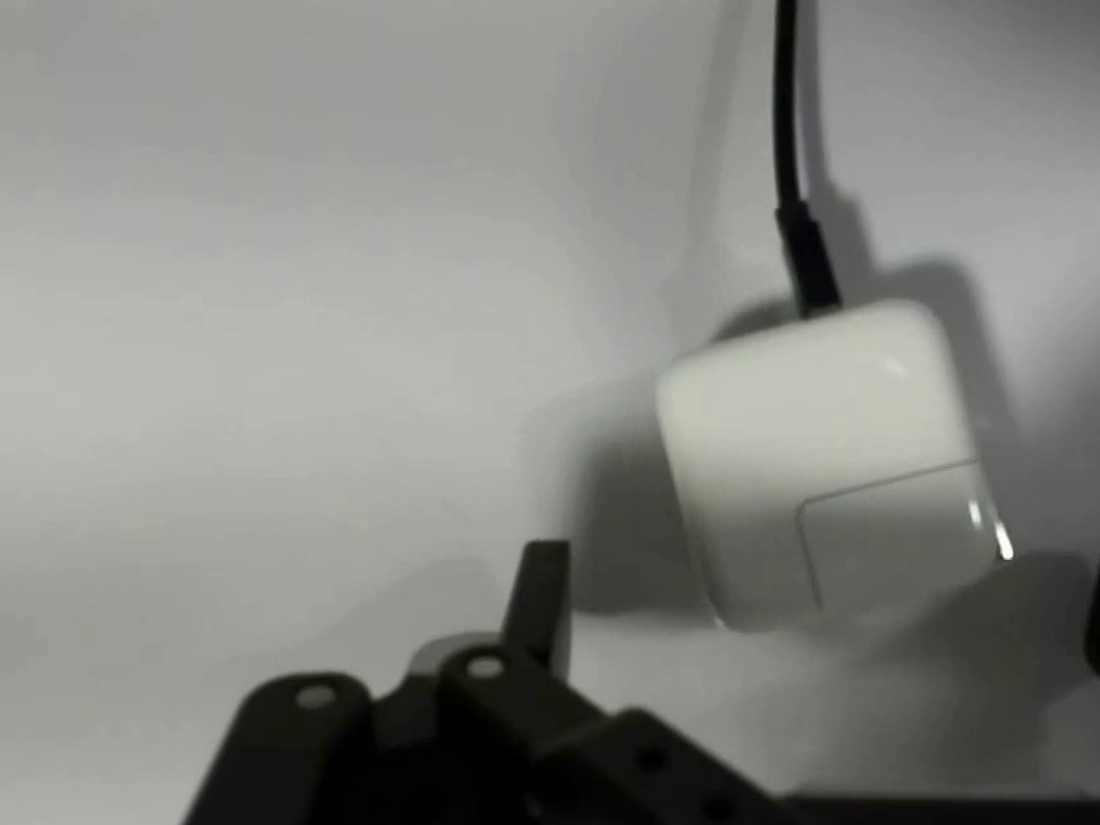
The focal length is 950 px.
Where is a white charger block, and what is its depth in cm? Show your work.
Location: (842, 521)
Endpoints: (681, 507), (971, 430)
Size in the image = sqrt((971 - 681)^2 + (507 - 430)^2) = 300 px
Real size: about 4.5 cm
Depth = focal length * real size / size in the image = 950 * 4.5 / 300 = 14.2 cm
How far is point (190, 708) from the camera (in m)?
0.181
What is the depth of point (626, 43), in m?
0.177
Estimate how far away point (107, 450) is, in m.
0.185
